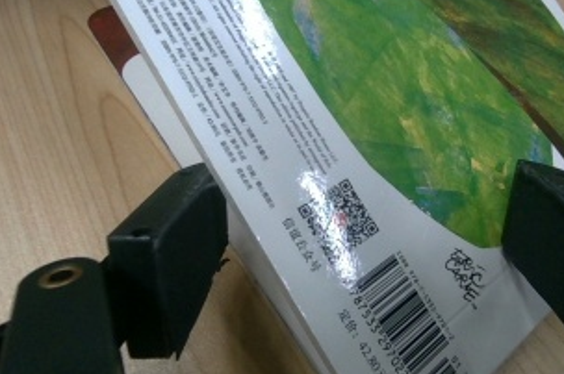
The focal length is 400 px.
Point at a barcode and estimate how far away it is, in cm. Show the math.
Pixel: (409, 328)
Endpoints: (373, 268), (429, 362)
Size in pixels = √((429 − 373)² + (362 − 268)²) = 109 px
Physical size ≈ 2.5 cm
Distance from the camera = focal length × physical size / size in pixels = 400 × 2.5 / 109 = 9.2 cm
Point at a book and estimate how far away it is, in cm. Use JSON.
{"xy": [360, 73], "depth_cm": 10.4}
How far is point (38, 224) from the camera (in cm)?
11.4
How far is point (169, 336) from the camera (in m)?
0.066
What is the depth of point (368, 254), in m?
0.094
